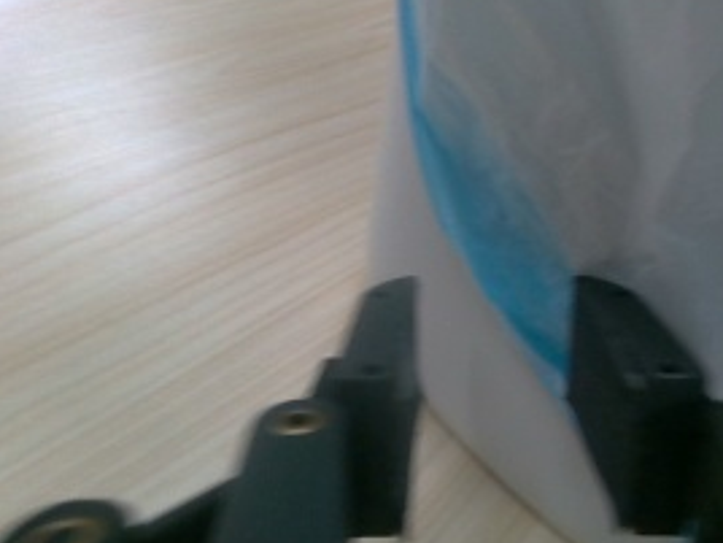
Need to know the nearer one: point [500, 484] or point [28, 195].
point [500, 484]
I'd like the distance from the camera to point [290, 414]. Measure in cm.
about 7.6 centimetres
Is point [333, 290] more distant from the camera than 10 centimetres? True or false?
true
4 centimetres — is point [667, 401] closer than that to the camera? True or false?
false
